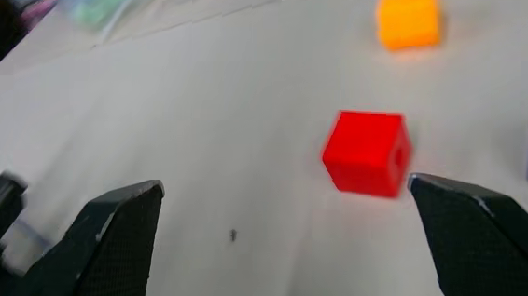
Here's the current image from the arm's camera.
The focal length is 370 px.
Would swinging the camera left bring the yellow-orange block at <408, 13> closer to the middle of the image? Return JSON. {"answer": "no"}
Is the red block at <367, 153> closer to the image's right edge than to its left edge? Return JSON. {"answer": "yes"}
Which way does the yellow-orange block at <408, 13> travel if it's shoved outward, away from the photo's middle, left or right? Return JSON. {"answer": "right"}
